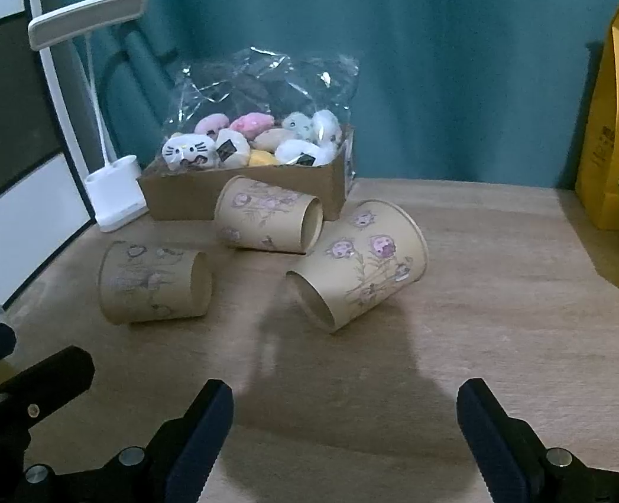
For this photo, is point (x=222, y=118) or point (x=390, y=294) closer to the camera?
It's point (x=390, y=294).
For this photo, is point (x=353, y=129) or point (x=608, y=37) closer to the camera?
It's point (x=608, y=37).
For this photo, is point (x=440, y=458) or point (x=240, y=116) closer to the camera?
It's point (x=440, y=458).
